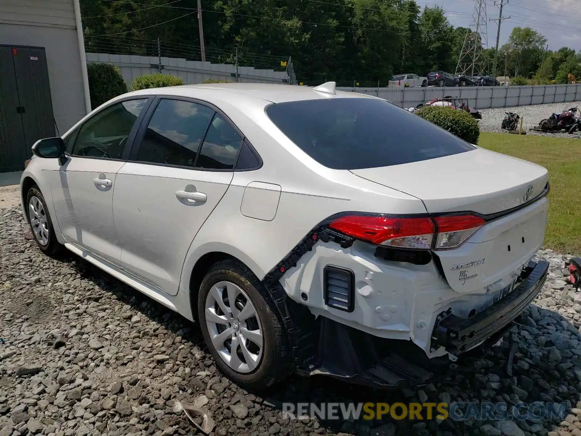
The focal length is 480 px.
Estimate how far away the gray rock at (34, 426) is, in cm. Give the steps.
Edge pixels: (27, 426), (42, 426)
Actual size ≈ 8.6 cm
Size in pixels = 42 − 27 = 15 px
Distance from the camera = focal length × actual size ÷ size in pixels = 480 × 8.6 ÷ 15 = 275.2 cm
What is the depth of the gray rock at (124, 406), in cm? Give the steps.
Edge pixels: (121, 397), (121, 416)
Actual size ≈ 11.0 cm
Size in pixels = 416 − 397 = 19 px
Distance from the camera = focal length × actual size ÷ size in pixels = 480 × 11.0 ÷ 19 = 277.9 cm
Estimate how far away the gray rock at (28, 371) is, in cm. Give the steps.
Edge pixels: (15, 372), (42, 369)
Actual size ≈ 17.0 cm
Size in pixels = √((42 − 15)² + (372 − 369)²) = 27 px
Distance from the camera = focal length × actual size ÷ size in pixels = 480 × 17.0 ÷ 27 = 302.2 cm
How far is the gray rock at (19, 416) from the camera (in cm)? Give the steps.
Edge pixels: (11, 418), (29, 415)
Actual size ≈ 10.6 cm
Size in pixels = √((29 − 11)² + (418 − 415)²) = 18 px
Distance from the camera = focal length × actual size ÷ size in pixels = 480 × 10.6 ÷ 18 = 282.7 cm
